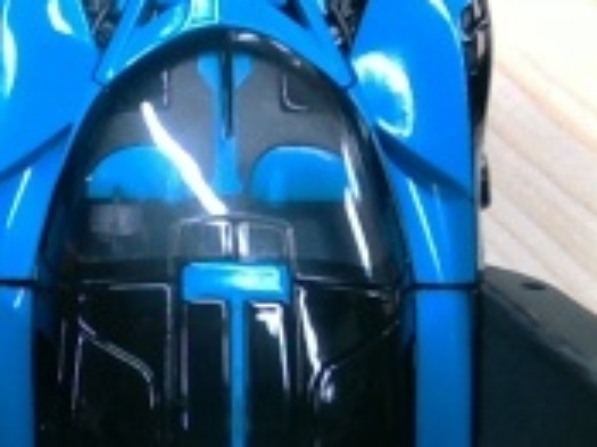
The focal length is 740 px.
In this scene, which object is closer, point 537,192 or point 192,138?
point 192,138

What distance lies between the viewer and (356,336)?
0.079 meters

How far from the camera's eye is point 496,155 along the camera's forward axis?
198 mm

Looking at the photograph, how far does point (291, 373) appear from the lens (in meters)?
0.075

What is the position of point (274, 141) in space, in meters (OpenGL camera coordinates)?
(-0.003, 0.009, -0.080)

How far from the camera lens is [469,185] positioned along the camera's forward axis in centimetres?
8.7

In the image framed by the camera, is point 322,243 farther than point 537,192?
No

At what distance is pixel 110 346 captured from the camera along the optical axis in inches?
2.88

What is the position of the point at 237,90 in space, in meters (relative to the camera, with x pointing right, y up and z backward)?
(-0.007, 0.014, -0.081)

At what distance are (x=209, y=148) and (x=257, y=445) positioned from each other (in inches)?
1.22

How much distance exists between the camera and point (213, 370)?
0.241 ft

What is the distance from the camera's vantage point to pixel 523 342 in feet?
0.268

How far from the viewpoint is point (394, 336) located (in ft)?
0.267

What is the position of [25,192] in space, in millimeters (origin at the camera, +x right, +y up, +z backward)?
(-29, 3, -76)

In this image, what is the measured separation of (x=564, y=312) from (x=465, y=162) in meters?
0.019

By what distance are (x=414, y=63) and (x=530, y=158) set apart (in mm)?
121

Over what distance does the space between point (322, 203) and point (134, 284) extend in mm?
21

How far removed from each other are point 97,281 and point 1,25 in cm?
3.1

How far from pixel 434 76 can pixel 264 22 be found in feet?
0.065

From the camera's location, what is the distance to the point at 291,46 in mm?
83
